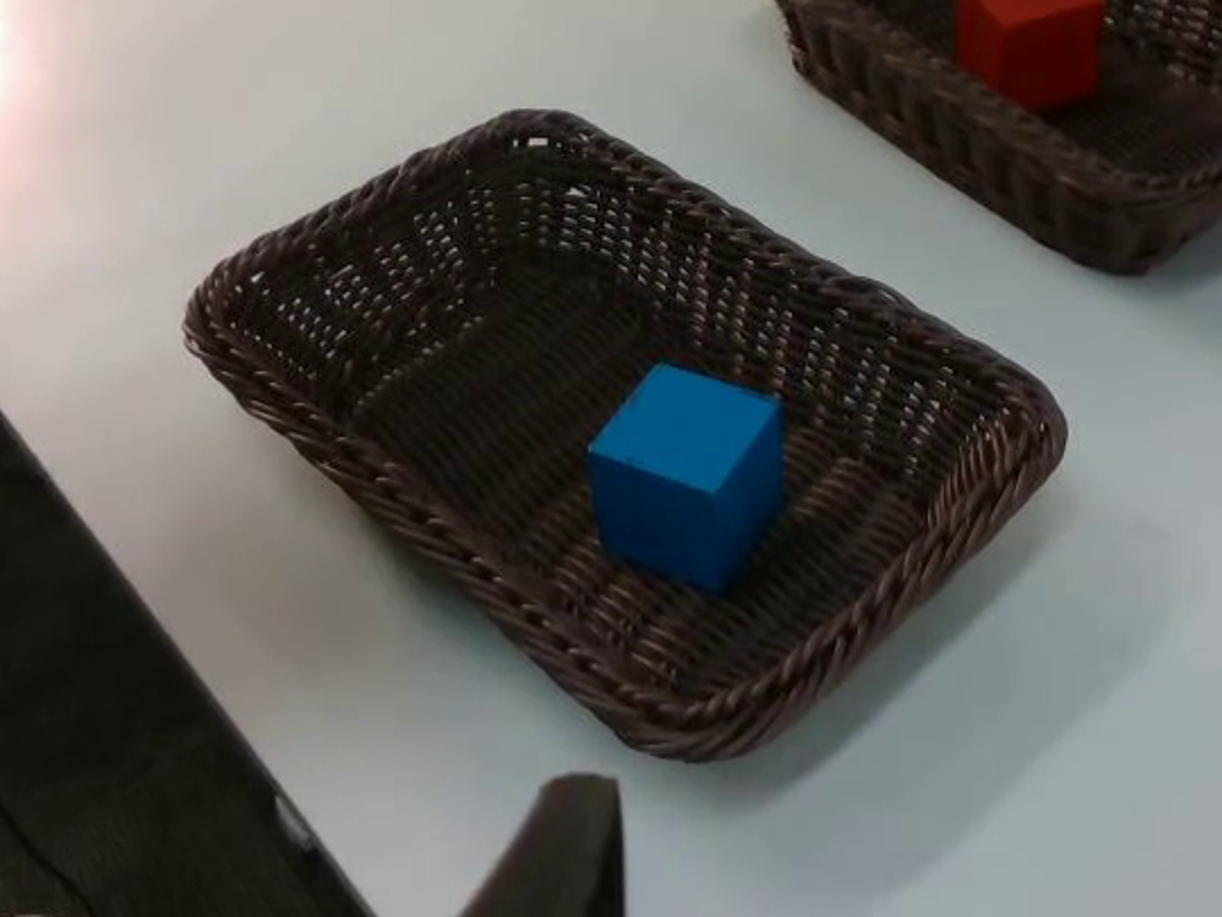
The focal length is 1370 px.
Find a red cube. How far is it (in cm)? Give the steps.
Location: (1028, 28)
Opposite edges: (956, 32), (1100, 32)
Apparent size = 1100 - 956 = 144 px
Physical size ~ 6.4 cm
Depth = focal length * physical size / apparent size = 1370 * 6.4 / 144 = 60.9 cm
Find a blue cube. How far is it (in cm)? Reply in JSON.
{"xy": [684, 474], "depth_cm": 44.3}
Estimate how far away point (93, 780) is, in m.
1.308
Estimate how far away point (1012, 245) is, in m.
0.615
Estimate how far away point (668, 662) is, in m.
0.457
